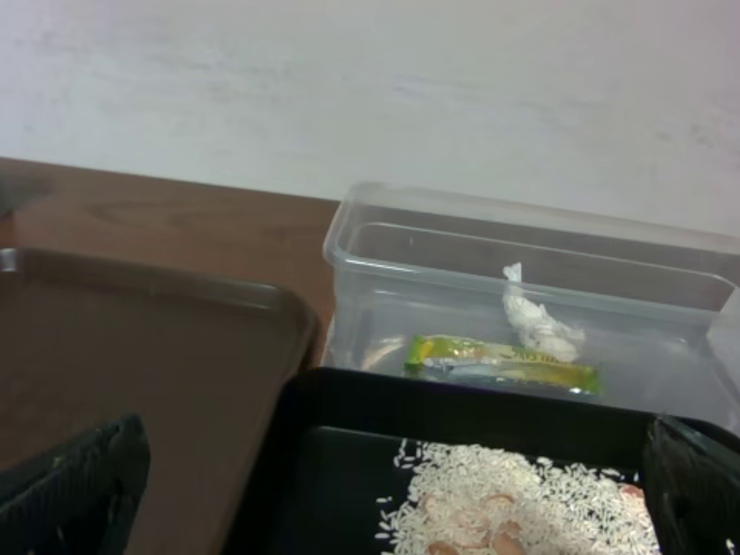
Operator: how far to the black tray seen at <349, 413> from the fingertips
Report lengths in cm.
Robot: approx 21.9 cm
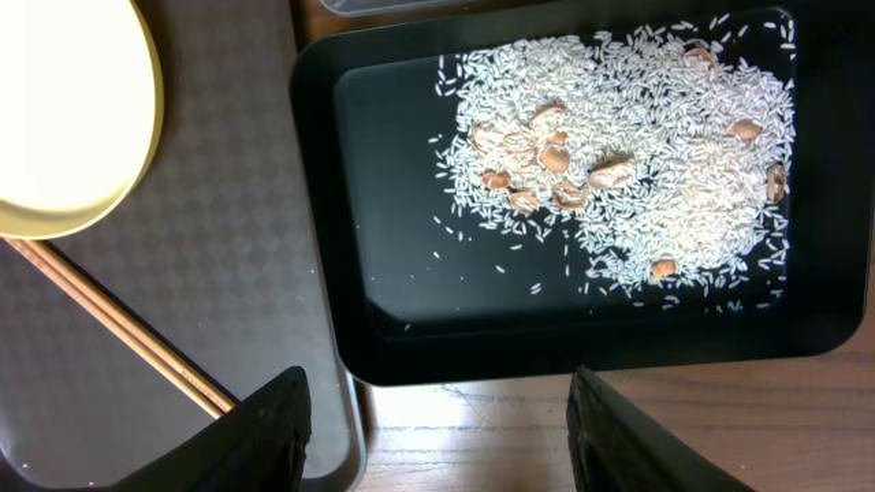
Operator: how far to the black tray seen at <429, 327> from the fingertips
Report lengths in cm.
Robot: approx 18.7 cm
